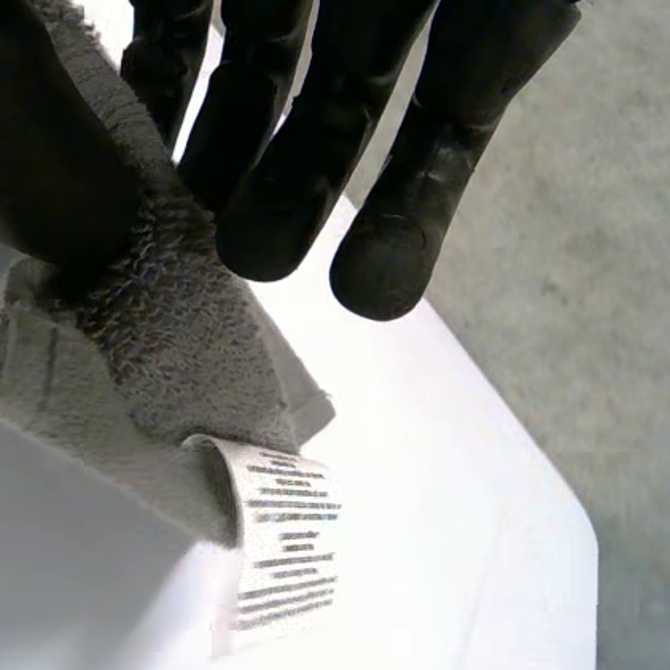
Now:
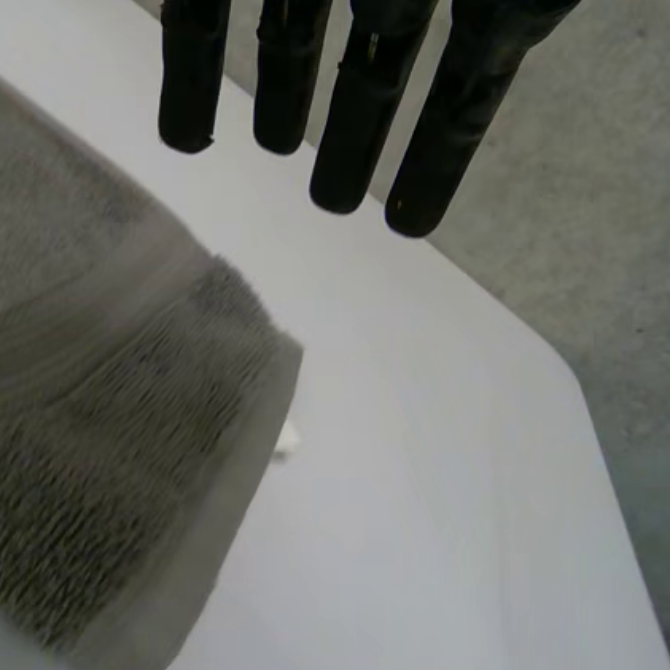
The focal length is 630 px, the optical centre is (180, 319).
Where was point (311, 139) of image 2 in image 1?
hidden
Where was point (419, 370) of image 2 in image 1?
[427, 507]
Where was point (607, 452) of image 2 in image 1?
[614, 621]
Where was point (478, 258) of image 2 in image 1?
[528, 401]
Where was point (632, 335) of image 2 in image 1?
[665, 517]
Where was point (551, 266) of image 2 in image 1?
[598, 429]
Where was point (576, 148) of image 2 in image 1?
[648, 327]
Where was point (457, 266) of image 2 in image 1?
[506, 403]
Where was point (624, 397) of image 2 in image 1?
[644, 573]
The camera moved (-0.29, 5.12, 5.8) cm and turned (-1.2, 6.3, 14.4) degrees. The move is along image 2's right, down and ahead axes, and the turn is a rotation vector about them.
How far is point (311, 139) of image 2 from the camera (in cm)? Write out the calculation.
In image 1: hidden, so can't triangulate
Estimated depth ≈ 66.6 cm
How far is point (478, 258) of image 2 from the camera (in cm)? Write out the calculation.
In image 1: (528, 401)
Lens distortion: small
With the camera's turn undone = (528, 401) rotated by (1.2, -6.3, -14.4) degrees = (450, 308)
Disparity in y = 308 − 258 = 50 px
Pixels from centre = 308 − 319 = -11 px
Depth = (focal length × move down − pixels from centre × move ahead) / disparity = (630 × 5.12 − (-11) × 5.8) / 50 = (3225.6 − (-63.8)) / 50 = 3289.4 / 50 = 65.8 cm
